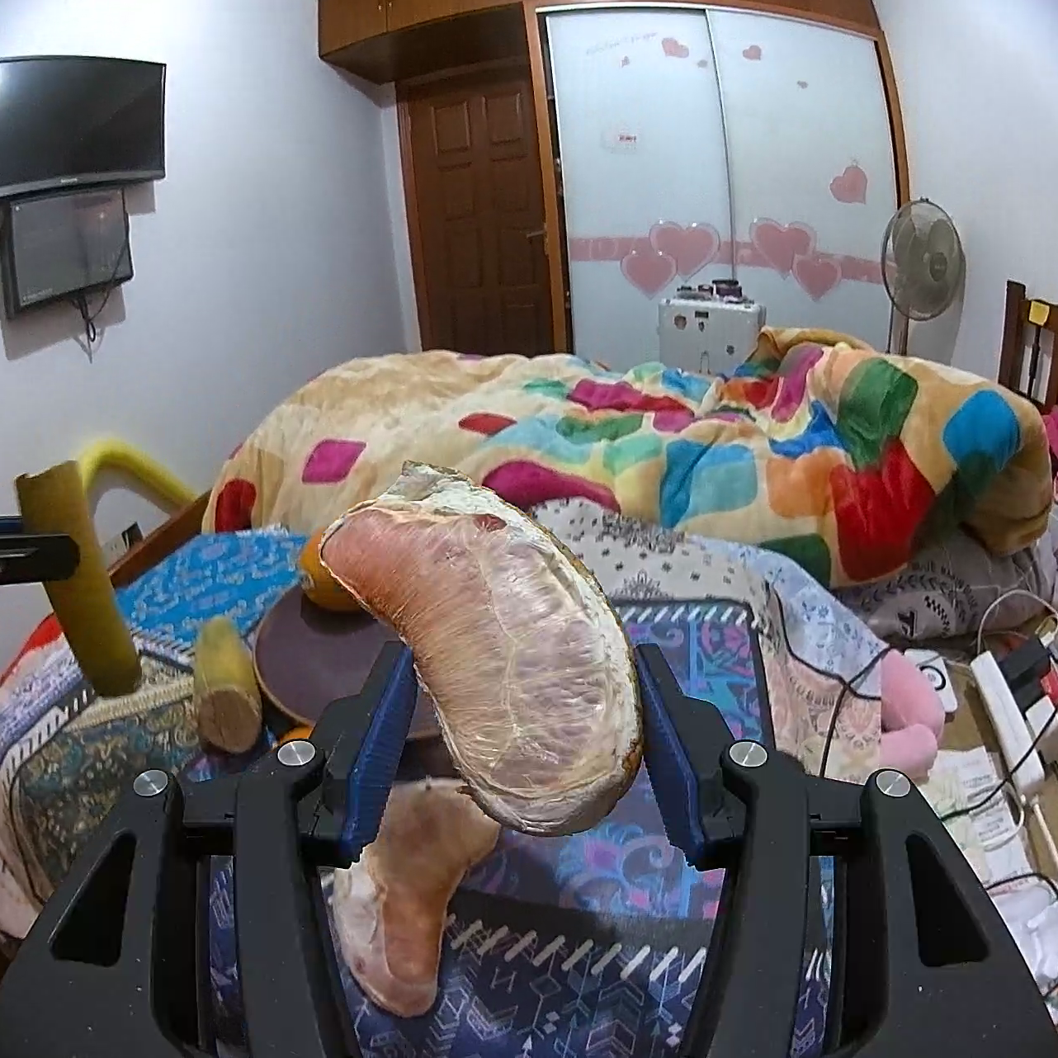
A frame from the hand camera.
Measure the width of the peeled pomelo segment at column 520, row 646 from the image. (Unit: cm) ~4.8 centimetres
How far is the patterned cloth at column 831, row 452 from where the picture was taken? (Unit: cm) ~54.6 centimetres
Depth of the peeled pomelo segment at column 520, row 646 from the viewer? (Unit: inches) ~4.4 inches
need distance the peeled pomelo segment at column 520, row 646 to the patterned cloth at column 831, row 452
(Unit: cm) ~59.8 centimetres
